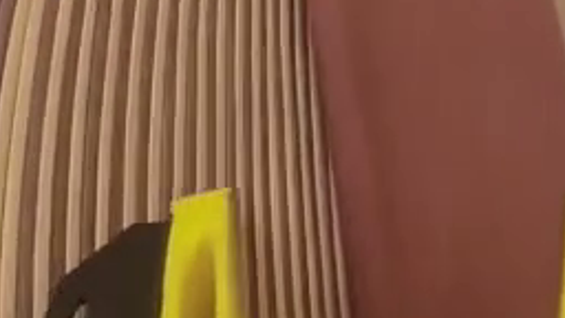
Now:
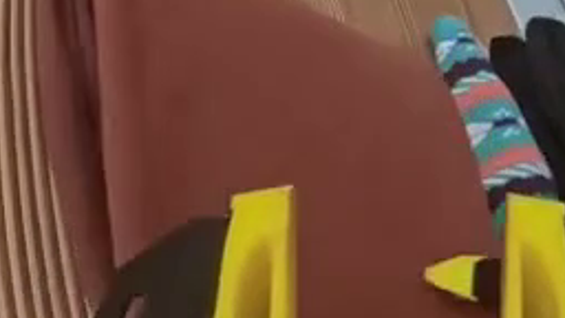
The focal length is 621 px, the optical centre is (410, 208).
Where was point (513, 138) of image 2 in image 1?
out of view
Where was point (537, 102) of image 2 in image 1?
out of view
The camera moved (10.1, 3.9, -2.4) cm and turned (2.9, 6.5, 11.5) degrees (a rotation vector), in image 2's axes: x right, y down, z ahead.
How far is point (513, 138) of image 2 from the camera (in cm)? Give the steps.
Match in image 1: out of view, so can't triangulate
Estimated depth ≈ 73.6 cm
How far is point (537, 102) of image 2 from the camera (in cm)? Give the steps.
Match in image 1: out of view, so can't triangulate
Estimated depth ≈ 73.9 cm
